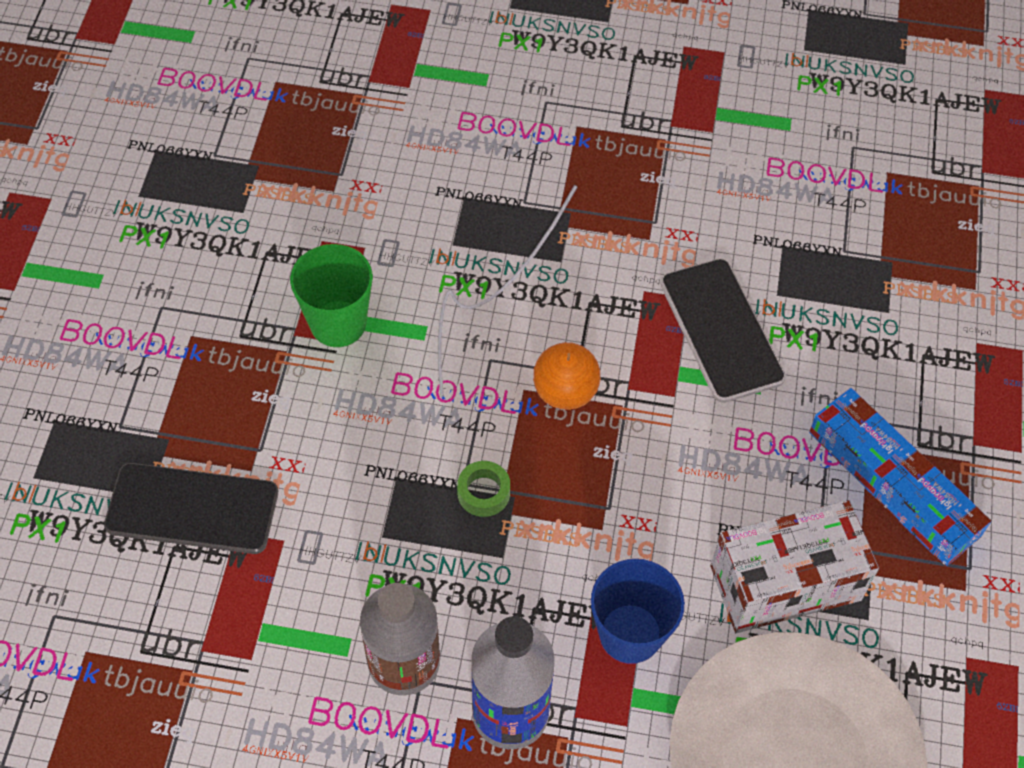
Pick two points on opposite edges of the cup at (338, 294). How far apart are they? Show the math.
Physical size ≈ 9.9 cm
Edges: (316, 247), (359, 337)
Apparent size = √((359 − 316)² + (337 − 247)²) = 100 px
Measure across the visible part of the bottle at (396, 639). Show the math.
Physical size ≈ 6.3 cm
Edges: (363, 642), (438, 636)
Apparent size = √((438 − 363)² + (642 − 636)²) = 75 px
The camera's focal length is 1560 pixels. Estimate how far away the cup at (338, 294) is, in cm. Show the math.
Depth = focal length × physical size ÷ apparent size = 1560 × 9.9 ÷ 100 = 154.4 cm
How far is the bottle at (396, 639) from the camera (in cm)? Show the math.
Depth = focal length × physical size ÷ apparent size = 1560 × 6.3 ÷ 75 = 131.0 cm
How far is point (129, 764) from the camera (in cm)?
134.9
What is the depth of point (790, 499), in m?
1.487
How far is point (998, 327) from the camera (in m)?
1.589
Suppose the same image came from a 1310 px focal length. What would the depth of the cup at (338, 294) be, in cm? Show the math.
Depth = focal length × physical size ÷ apparent size = 1310 × 9.9 ÷ 100 = 129.7 cm
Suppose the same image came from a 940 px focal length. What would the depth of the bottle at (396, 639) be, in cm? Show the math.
Depth = focal length × physical size ÷ apparent size = 940 × 6.3 ÷ 75 = 79.0 cm
